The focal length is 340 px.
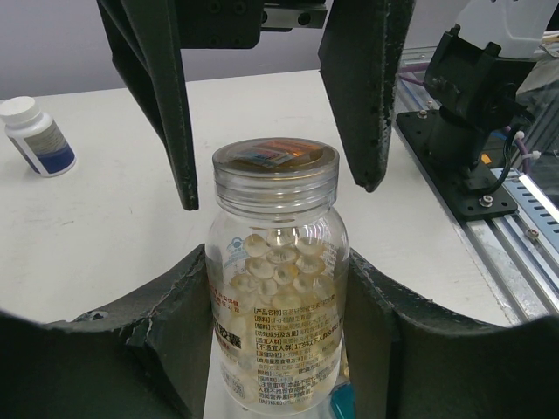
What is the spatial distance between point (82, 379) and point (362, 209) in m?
0.350

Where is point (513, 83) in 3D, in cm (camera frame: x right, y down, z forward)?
(21.6, -12.0, 31.4)

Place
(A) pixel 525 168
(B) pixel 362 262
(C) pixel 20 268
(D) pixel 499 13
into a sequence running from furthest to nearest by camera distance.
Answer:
(A) pixel 525 168, (C) pixel 20 268, (D) pixel 499 13, (B) pixel 362 262

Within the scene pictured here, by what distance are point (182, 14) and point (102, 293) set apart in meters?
0.273

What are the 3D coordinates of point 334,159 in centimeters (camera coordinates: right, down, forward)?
(1.6, -1.6, 10.1)

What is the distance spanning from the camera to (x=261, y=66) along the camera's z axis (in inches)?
24.46

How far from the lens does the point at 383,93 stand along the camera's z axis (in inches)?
4.32

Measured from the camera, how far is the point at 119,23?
4.38 inches

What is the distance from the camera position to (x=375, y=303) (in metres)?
0.086

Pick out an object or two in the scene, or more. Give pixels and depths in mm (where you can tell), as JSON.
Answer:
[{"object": "tabletop", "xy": [114, 218], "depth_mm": 379}, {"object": "white-capped bottle", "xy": [35, 135], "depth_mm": 385}, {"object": "clear lid", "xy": [275, 161]}]

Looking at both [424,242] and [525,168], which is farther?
[525,168]

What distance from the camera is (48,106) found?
1.753 ft

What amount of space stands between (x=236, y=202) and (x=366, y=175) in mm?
51

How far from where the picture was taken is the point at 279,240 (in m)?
0.098

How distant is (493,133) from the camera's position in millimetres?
449

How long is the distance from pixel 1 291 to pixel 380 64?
1.269ft

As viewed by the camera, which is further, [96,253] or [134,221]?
[134,221]

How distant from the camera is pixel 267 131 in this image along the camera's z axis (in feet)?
1.564
